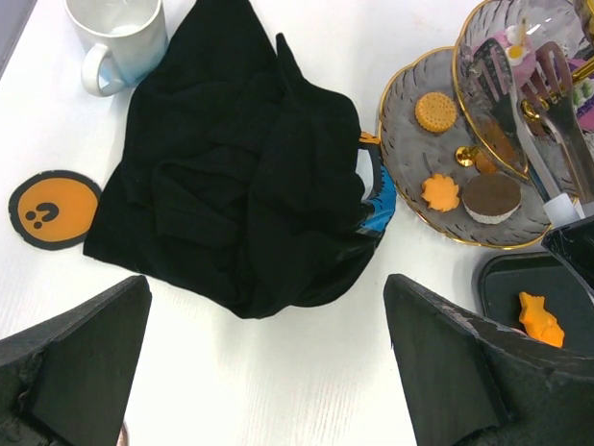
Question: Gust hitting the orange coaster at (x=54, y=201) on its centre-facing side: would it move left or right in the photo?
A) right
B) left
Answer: B) left

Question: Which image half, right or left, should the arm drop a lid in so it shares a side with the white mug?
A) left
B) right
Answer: A) left

